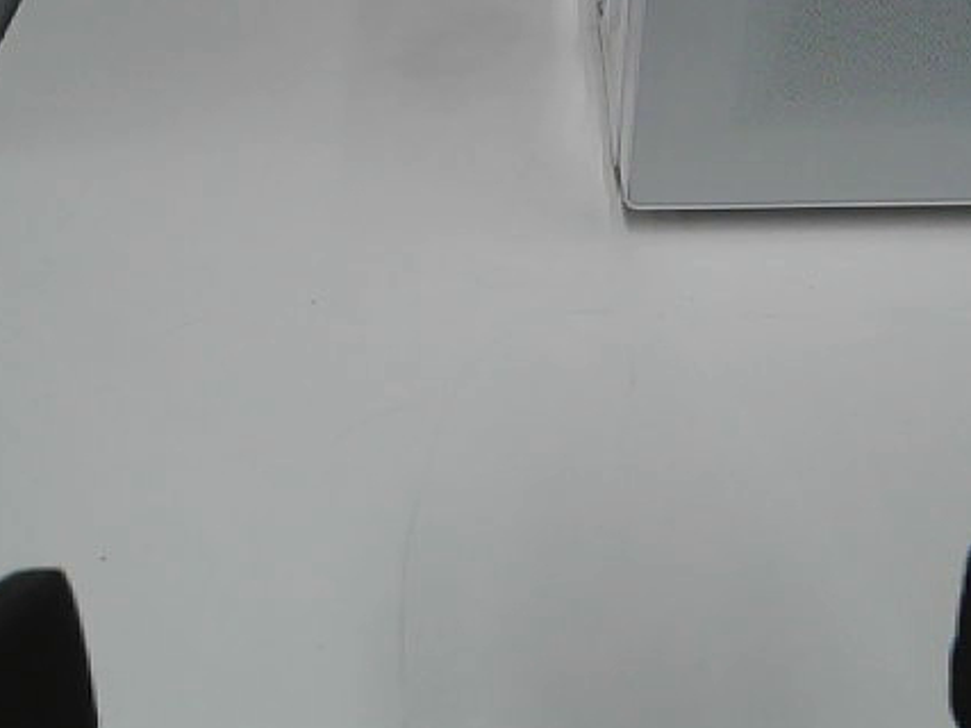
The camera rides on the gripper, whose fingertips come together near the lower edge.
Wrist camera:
need to line the fingers up with the white microwave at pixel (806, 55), which way, left or right? Format: JSON -> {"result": "right"}
Per the end effector's camera, does it need to go up or down to point at the white microwave? Format: JSON -> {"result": "up"}
how far forward along the gripper's axis is the white microwave relative to the finger tips
Use m. Format: JSON -> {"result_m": 0.38}
